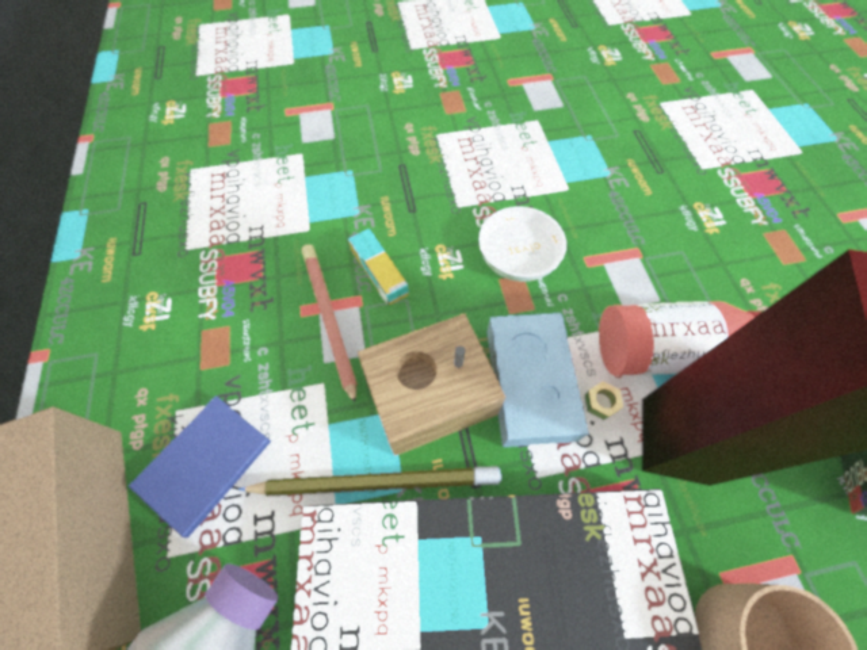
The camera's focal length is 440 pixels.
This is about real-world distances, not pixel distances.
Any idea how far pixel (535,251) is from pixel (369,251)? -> ~12.3 centimeters
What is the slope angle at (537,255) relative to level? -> ~0 degrees
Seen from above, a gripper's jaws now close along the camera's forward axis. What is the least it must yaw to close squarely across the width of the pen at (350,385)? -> ~69 degrees
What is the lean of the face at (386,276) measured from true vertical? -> ~90 degrees
